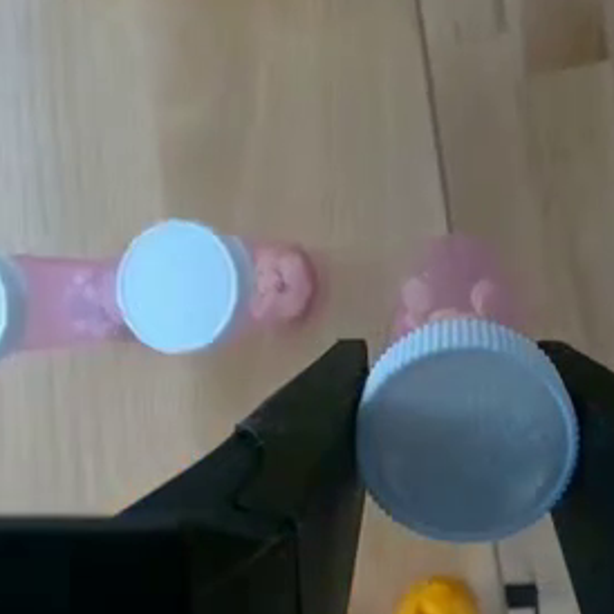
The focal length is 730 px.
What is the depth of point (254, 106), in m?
0.206
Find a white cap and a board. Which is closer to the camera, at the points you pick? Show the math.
White cap: at (393, 444), depth ~ 8.5 cm
Board: at (79, 133), depth ~ 21.7 cm
Compare the depths: 8.5 < 21.7
Closer: white cap
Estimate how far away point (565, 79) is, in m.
0.336
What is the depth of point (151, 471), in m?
0.209
